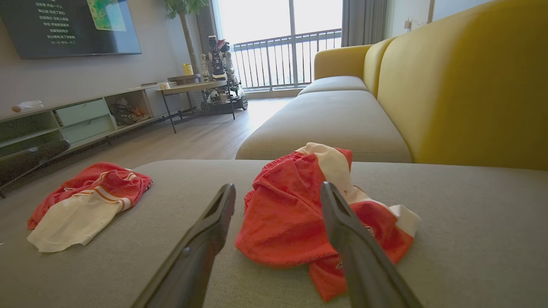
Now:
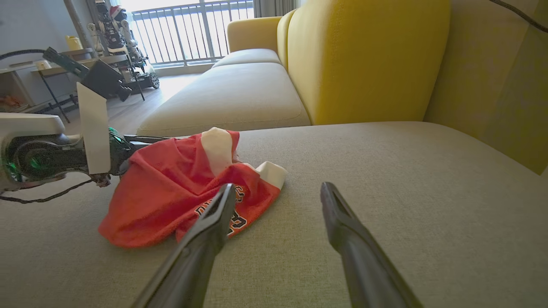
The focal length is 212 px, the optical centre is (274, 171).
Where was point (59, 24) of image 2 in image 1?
[178, 54]
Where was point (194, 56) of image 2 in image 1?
[279, 82]
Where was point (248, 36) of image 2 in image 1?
[335, 64]
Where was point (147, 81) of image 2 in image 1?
[238, 103]
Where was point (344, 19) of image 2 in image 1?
[473, 53]
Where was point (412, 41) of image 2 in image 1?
out of view
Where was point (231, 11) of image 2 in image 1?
[319, 41]
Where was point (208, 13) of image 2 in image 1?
[297, 44]
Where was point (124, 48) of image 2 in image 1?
[224, 75]
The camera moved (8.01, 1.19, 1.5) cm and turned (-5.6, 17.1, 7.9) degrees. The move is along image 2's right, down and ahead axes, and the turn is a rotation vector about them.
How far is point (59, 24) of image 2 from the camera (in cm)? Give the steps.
In image 1: (178, 54)
Lens distortion: too large to triangulate
Depth ≈ 248.4 cm
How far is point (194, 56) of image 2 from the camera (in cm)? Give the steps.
In image 1: (279, 82)
Lens distortion: small
With the camera's turn undone = (279, 82) rotated by (5.6, -17.1, -7.9) degrees = (198, 56)
Disparity in x = 198 - 194 = 4 px, too small to triangulate
Depth ≈ 370.0 cm
